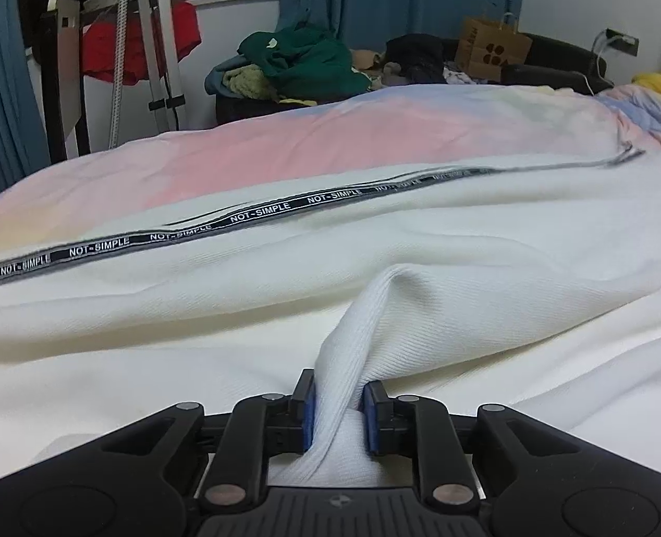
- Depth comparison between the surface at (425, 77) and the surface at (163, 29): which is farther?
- The surface at (425, 77).
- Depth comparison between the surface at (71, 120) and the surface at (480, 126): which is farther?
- The surface at (71, 120).
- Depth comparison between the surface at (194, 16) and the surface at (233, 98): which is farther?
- The surface at (233, 98).
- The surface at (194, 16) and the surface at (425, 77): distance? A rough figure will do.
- 32 inches.
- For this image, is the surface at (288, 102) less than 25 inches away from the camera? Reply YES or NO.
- NO.
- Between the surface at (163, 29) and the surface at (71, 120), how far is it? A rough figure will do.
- 13 inches.
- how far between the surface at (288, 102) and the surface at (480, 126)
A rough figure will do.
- 33 inches.
